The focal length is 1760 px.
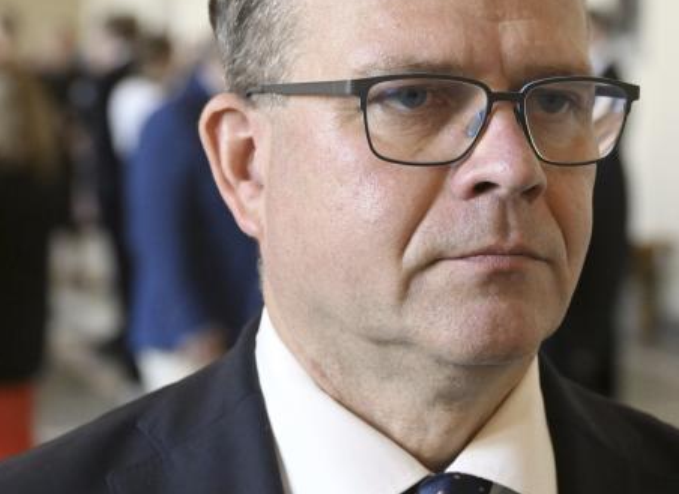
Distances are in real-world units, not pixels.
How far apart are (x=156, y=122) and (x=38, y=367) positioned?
3.52 feet

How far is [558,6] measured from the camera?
167 cm

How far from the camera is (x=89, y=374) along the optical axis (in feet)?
37.9

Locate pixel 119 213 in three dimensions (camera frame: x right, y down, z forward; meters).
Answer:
(-1.50, -0.23, 12.12)

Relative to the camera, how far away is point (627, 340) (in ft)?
44.9

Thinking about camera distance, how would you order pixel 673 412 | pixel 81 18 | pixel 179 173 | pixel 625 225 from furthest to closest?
pixel 81 18 > pixel 673 412 > pixel 625 225 > pixel 179 173

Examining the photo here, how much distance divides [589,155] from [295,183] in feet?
0.94

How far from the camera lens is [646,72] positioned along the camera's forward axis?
14077 millimetres

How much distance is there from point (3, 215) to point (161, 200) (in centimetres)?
87

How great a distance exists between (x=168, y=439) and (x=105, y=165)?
1068 centimetres

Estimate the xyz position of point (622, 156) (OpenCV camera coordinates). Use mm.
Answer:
(1130, -360, 6985)

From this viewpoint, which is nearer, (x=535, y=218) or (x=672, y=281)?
(x=535, y=218)

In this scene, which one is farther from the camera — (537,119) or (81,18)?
(81,18)

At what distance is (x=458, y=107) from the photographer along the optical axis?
1622 millimetres

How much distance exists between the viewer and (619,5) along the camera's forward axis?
47.1 feet

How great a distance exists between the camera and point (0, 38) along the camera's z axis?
10607 millimetres

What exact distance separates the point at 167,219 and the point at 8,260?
2.95ft

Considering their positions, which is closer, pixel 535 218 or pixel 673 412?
pixel 535 218

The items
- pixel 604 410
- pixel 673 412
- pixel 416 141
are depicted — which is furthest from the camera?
pixel 673 412

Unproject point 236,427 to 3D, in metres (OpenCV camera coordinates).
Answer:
(-0.10, 0.18, 1.77)

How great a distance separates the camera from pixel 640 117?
14114 millimetres

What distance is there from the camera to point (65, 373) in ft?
38.3

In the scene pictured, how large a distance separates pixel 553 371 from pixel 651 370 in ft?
34.0
